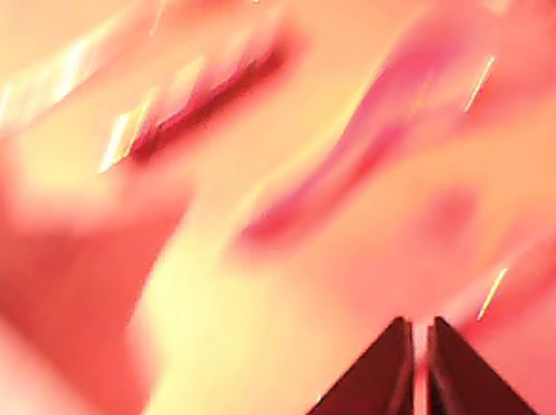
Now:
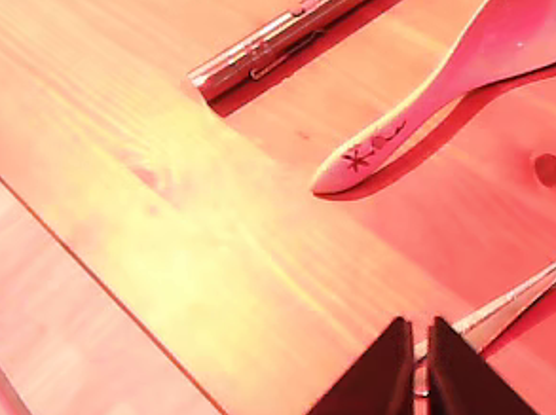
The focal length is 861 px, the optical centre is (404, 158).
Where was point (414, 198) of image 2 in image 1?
[325, 239]
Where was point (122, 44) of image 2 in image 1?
[35, 112]
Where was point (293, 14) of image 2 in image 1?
[202, 74]
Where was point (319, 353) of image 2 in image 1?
[239, 392]
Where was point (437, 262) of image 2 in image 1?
[348, 298]
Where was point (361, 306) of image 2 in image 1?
[277, 344]
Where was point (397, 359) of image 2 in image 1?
on the gripper
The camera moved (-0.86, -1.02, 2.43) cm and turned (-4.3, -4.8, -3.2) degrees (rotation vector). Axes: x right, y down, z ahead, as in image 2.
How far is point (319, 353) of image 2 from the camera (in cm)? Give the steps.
Same point in image 1: (239, 392)
Lens distortion: small
Without the rotation = (239, 392) rotated by (4.3, 4.8, 3.2) degrees = (304, 314)
Parallax in y = 314 - 353 = -39 px
Pixels from centre = 314 - 158 = 156 px
Depth = (focal length · move down - pixels from centre · move ahead) / parallax = (861 · (-1.02) - 156 · 2.43) / (-39) = (-878.22 - 379.08) / (-39) = -1257.3 / (-39) = 32.2 cm
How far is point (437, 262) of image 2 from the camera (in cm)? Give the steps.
Same point in image 1: (348, 298)
Lens distortion: small
Without the rotation = (348, 298) rotated by (4.3, 4.8, 3.2) degrees = (415, 231)
Parallax in y = 231 - 262 = -31 px
Pixels from centre = 231 - 158 = 73 px
Depth = (focal length · move down - pixels from centre · move ahead) / parallax = (861 · (-1.02) - 73 · 2.43) / (-31) = (-878.22 - 177.39) / (-31) = -1055.61 / (-31) = 34.1 cm
